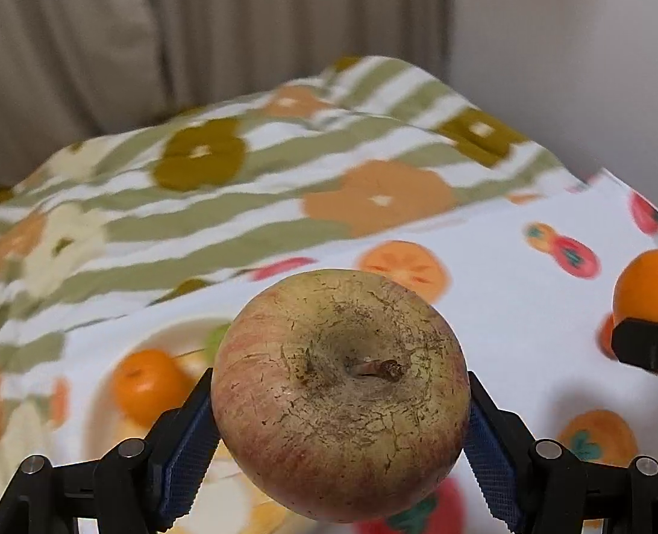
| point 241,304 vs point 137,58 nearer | point 241,304 |
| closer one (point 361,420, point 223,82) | point 361,420 |
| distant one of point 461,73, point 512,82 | point 461,73 |
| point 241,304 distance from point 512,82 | 1141mm |
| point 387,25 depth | 1167mm |
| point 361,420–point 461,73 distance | 1463mm |
